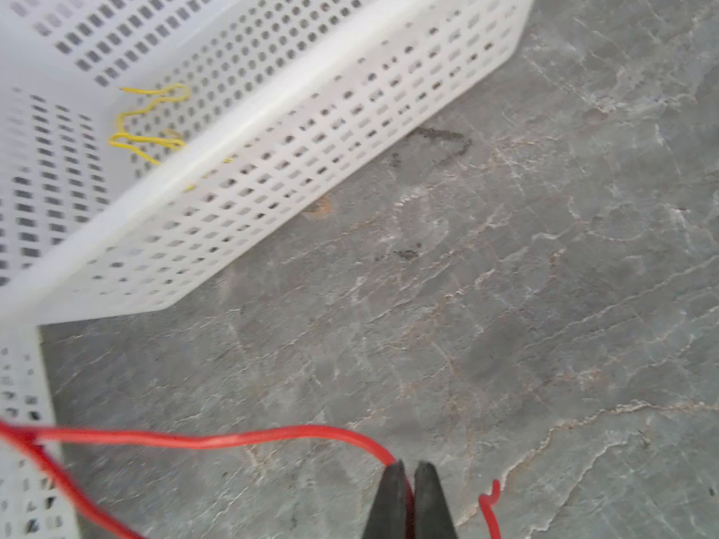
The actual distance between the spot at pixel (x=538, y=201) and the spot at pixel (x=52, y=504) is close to 308 mm.
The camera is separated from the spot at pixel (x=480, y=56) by 192 mm.
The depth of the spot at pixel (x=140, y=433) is 249 mm.
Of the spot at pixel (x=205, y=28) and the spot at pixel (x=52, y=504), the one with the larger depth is the spot at pixel (x=205, y=28).
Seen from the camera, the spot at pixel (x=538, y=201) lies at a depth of 192 mm.
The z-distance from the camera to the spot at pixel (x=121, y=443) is 255 mm.
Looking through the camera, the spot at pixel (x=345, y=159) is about 211 mm away.
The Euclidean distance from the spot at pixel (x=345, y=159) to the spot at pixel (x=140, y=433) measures 197 mm.
